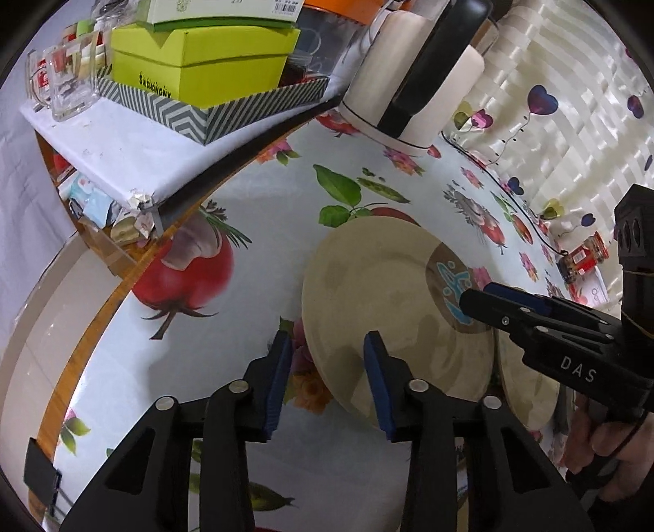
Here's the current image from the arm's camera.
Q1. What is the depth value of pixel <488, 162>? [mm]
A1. Approximately 417 millimeters

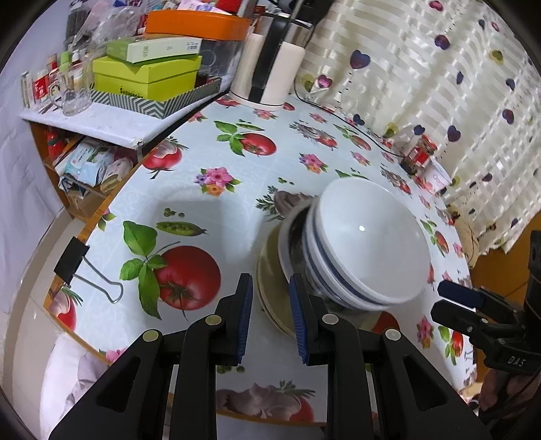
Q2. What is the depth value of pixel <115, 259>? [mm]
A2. Approximately 167 millimeters

